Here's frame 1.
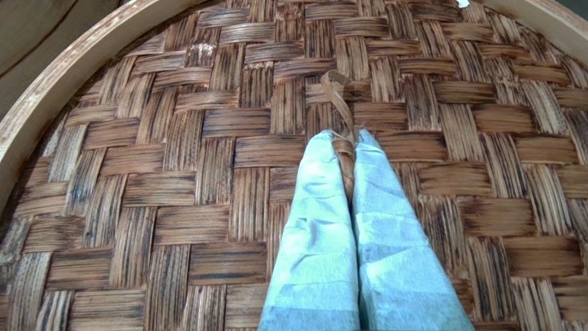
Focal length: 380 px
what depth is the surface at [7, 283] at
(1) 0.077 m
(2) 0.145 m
2
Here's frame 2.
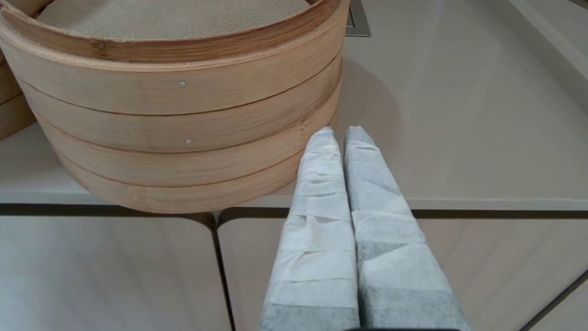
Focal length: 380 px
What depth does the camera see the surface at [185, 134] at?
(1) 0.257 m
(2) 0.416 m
1
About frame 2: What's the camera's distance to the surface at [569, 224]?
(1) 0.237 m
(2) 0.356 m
2
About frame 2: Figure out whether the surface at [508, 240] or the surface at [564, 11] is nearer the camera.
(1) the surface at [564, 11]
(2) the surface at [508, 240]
2
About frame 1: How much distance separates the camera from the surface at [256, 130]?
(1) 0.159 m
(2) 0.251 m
1
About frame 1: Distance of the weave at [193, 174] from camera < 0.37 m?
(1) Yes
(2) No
1
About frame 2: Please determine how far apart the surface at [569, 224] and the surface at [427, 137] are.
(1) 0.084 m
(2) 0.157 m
2
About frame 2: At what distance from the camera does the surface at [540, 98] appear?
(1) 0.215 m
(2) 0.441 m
2
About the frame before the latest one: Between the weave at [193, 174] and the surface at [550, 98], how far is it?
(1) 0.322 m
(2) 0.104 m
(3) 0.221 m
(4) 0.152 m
4
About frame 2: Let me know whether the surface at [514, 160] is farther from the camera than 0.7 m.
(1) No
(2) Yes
1
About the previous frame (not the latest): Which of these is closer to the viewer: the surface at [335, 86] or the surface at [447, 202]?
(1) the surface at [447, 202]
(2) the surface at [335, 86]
1
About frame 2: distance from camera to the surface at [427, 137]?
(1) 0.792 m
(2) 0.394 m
2
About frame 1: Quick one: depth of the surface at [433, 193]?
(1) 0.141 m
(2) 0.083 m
1
